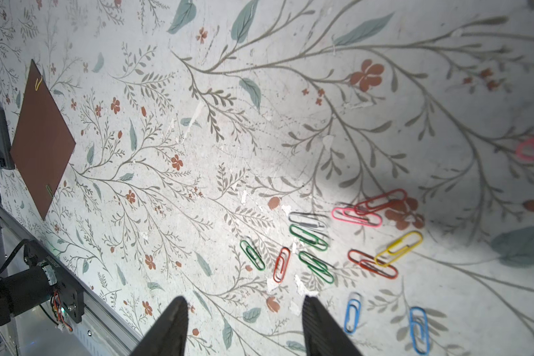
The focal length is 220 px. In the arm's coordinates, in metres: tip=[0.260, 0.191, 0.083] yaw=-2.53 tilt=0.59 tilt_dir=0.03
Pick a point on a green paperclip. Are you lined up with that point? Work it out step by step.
Green paperclip: pixel (315, 242)
Going straight down, the gripper lands at: (300, 244)
Offset right in the picture ~ 0.011 m
Offset up in the picture ~ 0.004 m
Picture right, in the arm's axes = (cos(yaw), sin(yaw)) = (cos(-2.53), sin(-2.53)) = (-0.819, -0.574)
Picture up, in the arm's axes = (-sin(yaw), cos(yaw)) = (0.574, -0.819)
Move = offset right * picture right + offset up * picture up = 0.011 * (-0.819, -0.574) + 0.004 * (0.574, -0.819) = (-0.007, -0.010) m
Target = tip + move = (0.260, 0.191) + (-0.007, -0.010) = (0.253, 0.181) m
Distance to move = sqrt((-0.007)**2 + (-0.010)**2) = 0.012 m
Lined up (within 0.02 m)? 0.012 < 0.02, so yes
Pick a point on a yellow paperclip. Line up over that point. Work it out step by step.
Yellow paperclip: pixel (408, 248)
Going straight down, the gripper lands at: (300, 244)
Offset right in the picture ~ 0.063 m
Offset up in the picture ~ 0.012 m
Picture right, in the arm's axes = (cos(yaw), sin(yaw)) = (cos(-2.53), sin(-2.53)) = (-0.819, -0.574)
Picture up, in the arm's axes = (-sin(yaw), cos(yaw)) = (0.574, -0.819)
Move = offset right * picture right + offset up * picture up = 0.063 * (-0.819, -0.574) + 0.012 * (0.574, -0.819) = (-0.045, -0.046) m
Target = tip + move = (0.260, 0.191) + (-0.045, -0.046) = (0.215, 0.145) m
Distance to move = sqrt((-0.045)**2 + (-0.046)**2) = 0.064 m
Already lined up (within 0.02 m)? 0.064 >= 0.02, so no
